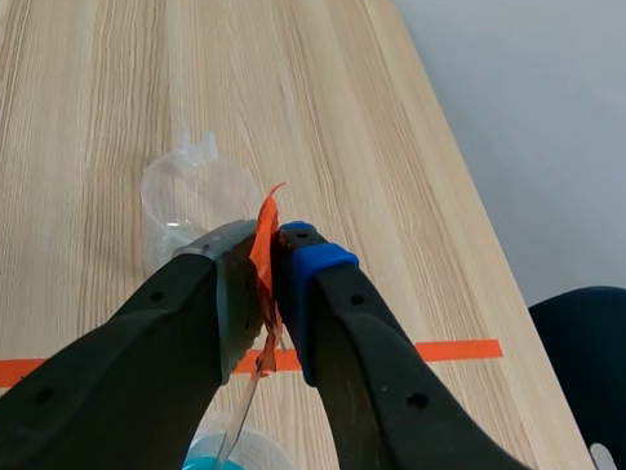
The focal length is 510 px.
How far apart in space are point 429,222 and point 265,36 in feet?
1.10

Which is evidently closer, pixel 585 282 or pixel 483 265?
pixel 483 265

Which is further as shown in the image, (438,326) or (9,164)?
(438,326)

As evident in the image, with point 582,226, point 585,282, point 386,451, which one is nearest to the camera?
point 386,451

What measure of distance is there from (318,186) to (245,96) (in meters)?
0.15

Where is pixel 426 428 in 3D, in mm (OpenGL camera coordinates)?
(14, -23, -61)

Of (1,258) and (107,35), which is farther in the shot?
(107,35)

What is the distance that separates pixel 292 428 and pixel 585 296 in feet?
1.33

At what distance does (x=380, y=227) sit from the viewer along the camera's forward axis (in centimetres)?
57.5

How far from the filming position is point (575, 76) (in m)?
0.84

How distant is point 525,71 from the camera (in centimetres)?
86.7

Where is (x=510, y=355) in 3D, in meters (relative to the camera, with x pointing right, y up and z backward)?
(0.215, -0.131, -0.544)

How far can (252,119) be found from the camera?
0.59 metres

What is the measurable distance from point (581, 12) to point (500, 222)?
0.45 meters

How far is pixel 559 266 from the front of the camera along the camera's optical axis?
1.10 meters

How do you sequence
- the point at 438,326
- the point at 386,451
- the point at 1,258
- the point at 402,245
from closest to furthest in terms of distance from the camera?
1. the point at 386,451
2. the point at 1,258
3. the point at 438,326
4. the point at 402,245

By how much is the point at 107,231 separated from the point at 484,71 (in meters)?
0.73

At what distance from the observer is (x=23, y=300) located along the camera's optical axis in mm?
393

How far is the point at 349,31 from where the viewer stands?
2.521 ft

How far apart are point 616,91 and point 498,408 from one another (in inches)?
24.16

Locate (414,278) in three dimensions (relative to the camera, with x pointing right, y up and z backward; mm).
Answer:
(112, -48, -555)

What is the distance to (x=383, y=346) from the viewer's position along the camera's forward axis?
0.08 meters

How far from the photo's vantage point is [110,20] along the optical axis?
0.59 metres
